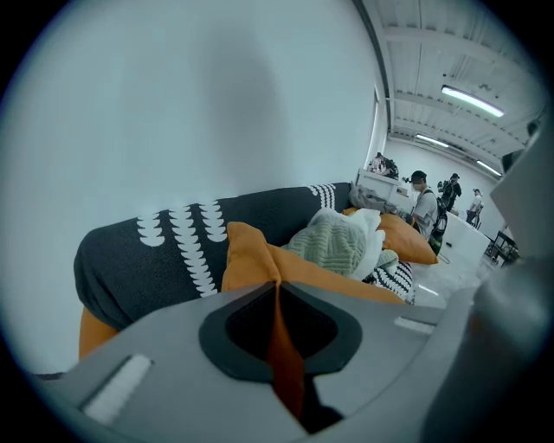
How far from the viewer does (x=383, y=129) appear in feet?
8.47

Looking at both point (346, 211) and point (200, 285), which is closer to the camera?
point (200, 285)

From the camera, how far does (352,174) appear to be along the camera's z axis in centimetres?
115.6

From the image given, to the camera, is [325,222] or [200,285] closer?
[200,285]

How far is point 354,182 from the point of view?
129.1 centimetres

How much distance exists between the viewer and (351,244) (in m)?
0.34

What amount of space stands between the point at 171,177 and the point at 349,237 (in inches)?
18.83

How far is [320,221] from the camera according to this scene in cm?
42.0

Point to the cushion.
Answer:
(252, 259)

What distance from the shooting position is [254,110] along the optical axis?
291 mm

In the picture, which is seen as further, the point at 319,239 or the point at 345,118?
the point at 345,118

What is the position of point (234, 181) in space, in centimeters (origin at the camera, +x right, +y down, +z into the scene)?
(-12.1, -10.2, 33.7)

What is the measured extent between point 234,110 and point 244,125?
0.05 meters

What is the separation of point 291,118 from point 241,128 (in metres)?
0.21

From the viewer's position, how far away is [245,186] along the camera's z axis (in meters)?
0.37

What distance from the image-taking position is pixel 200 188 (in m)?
0.28

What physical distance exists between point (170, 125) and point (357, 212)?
0.97m

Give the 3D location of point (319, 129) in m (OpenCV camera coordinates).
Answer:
(0.196, -0.423, 0.529)
